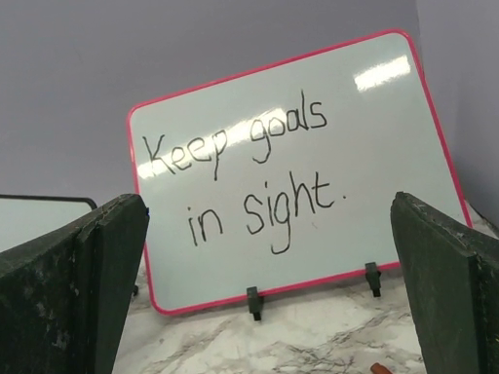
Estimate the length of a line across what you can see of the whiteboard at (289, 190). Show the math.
True span ≈ 29.5 cm
Opposite edges: (254, 71), (317, 282)
Span in pixels = √((317 − 254)² + (282 − 71)²) = 220 px
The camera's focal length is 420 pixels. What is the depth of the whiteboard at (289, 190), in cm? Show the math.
Distance from the camera = focal length × true span ÷ span in pixels = 420 × 29.5 ÷ 220 = 56.3 cm
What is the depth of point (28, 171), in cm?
74.4
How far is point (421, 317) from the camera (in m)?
0.117
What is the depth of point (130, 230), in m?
0.133
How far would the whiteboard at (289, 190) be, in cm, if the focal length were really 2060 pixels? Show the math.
Distance from the camera = focal length × true span ÷ span in pixels = 2060 × 29.5 ÷ 220 = 276.2 cm
